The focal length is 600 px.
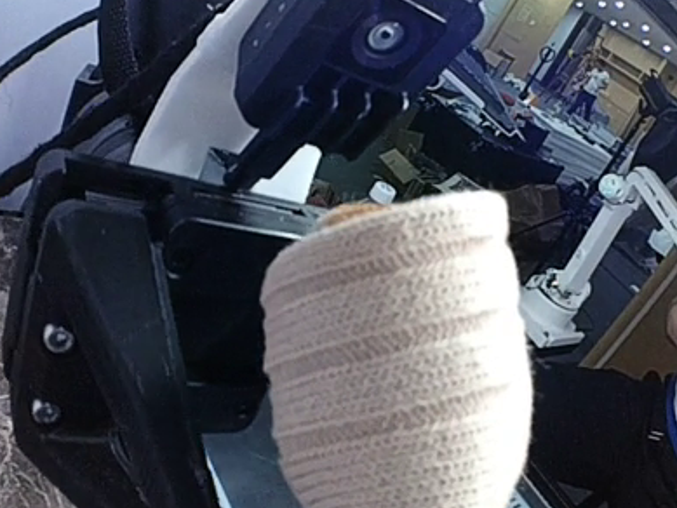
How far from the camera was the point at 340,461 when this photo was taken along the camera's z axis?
7.9cm

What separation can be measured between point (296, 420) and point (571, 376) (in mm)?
928

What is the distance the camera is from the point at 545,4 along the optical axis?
4.043 metres

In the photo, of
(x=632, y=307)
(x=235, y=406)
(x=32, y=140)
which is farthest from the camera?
(x=632, y=307)

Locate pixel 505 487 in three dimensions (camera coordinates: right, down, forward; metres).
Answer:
(0.023, 0.034, 0.080)

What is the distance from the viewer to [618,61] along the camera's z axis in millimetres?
3972

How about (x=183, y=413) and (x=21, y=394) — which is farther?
(x=21, y=394)

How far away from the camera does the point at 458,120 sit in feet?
10.246

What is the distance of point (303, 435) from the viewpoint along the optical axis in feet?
0.271

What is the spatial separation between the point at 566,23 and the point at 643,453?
3.991 meters

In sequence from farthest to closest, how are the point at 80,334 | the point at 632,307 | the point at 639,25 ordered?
1. the point at 639,25
2. the point at 632,307
3. the point at 80,334

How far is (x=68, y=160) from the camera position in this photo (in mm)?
130

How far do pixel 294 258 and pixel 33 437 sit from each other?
0.081 metres

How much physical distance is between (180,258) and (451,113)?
316.8cm

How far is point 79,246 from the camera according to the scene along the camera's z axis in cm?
10.6

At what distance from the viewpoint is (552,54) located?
13.524 feet

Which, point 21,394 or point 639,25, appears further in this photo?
point 639,25

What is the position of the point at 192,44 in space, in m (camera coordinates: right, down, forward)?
(-0.043, -0.059, 0.161)

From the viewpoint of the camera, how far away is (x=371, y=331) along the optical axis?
3.16 inches

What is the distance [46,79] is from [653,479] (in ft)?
3.431

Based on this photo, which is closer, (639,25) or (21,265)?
(21,265)

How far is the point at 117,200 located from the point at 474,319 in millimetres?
94

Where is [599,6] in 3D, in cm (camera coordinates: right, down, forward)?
(194.3, -187.5, 394.0)
